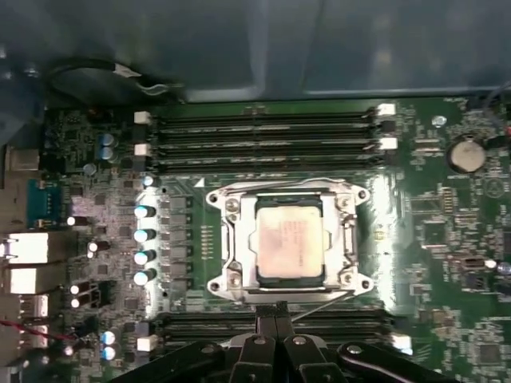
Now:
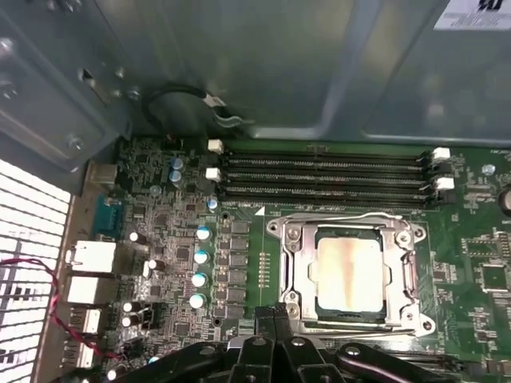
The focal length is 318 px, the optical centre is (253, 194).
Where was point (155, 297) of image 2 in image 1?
[103, 275]
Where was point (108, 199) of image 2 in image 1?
[41, 183]
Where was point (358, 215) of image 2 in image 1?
[299, 181]
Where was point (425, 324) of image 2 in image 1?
[363, 283]
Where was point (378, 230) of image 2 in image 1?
[318, 196]
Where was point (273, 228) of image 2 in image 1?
[213, 200]
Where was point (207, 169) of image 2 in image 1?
[136, 145]
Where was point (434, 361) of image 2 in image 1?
[371, 317]
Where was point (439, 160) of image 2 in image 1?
[383, 118]
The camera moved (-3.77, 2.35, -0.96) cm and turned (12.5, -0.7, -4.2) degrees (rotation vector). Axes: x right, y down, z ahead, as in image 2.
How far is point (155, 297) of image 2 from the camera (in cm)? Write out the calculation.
In image 1: (103, 275)
Lens distortion: small
With the camera's turn undone = (103, 275) rotated by (-12.5, 0.7, 4.2) degrees = (87, 341)
Shift in x = 87 - 155 = -68 px
Pixels from centre = 87 - 253 = -166 px
Depth = (focal length × move right - pixels from centre × move ahead) / shift = (318 × (-3.77) - (-166) × (-0.96)) / (-68) = (-1198.86 - 159.36) / (-68) = -1358.22 / (-68) = 20.0 cm
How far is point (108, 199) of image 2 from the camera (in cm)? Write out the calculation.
In image 1: (41, 183)
Lens distortion: small
With the camera's turn undone = (41, 183) rotated by (-12.5, 0.7, 4.2) degrees = (43, 237)
Shift in x = 43 - 108 = -65 px
Pixels from centre = 43 - 253 = -210 px
Depth = (focal length × move right - pixels from centre × move ahead) / shift = (318 × (-3.77) - (-210) × (-0.96)) / (-65) = (-1198.86 - 201.6) / (-65) = -1400.46 / (-65) = 21.5 cm
